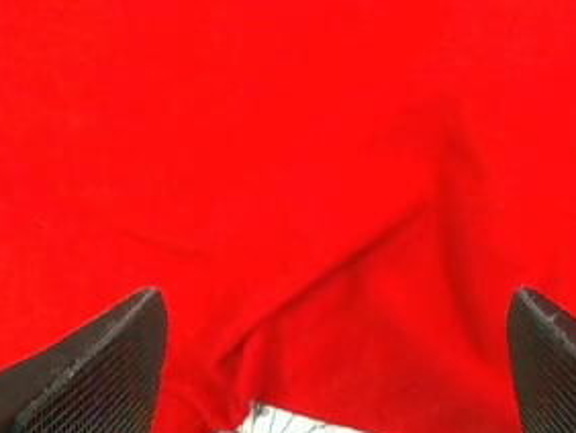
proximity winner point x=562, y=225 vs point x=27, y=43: Point x=562, y=225.
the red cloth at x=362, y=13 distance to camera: 26.6 cm.
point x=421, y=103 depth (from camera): 25.6 cm.
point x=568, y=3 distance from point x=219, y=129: 12.1 cm.
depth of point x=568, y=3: 24.7 cm.
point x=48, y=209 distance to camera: 29.0 cm.
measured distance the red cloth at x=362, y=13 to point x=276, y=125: 4.7 cm.
